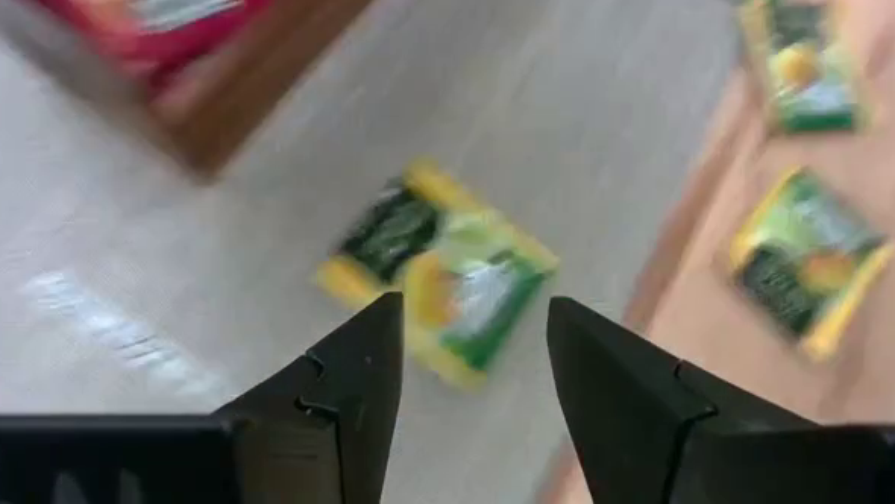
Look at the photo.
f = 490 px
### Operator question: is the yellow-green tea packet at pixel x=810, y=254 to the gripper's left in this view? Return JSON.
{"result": false}

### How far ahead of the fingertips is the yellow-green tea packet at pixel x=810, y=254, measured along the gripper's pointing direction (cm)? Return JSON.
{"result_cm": 12.8}

